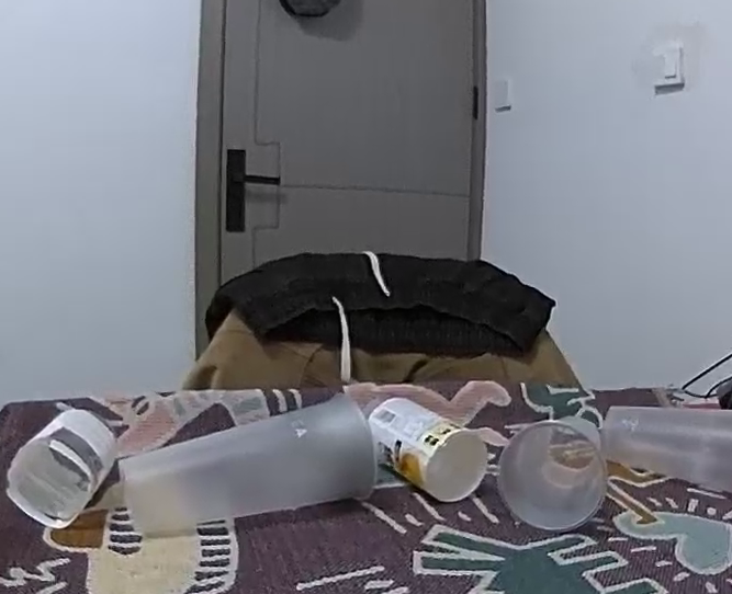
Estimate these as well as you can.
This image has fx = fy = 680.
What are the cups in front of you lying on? A patterned cloth
Camera distance of the spot at pixel (103,301)? Approx. 1.81 m.
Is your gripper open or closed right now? I can't tell, because no part of the gripper is visible in the photo.
Compared with the spot at pixel (112,210), is the tall frosted cup at (250,465) closer to the camera? Yes.
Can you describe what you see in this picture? Several translucent and white cups lie on their sides on a colourful patterned cloth, with a dark and tan garment-like item behind them and a grey door between white walls.
If I drew a straight line from the spot at pixel (67,33) to the tall frosted cup at (250,465), how long would it be? Approx. 1.66 m.
is the white printed paper cup at (426,448) behind the spot at pixel (362,161) depth-wise No.
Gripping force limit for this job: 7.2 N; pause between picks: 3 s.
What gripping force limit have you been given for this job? The gripping force limit is 7.2 N.
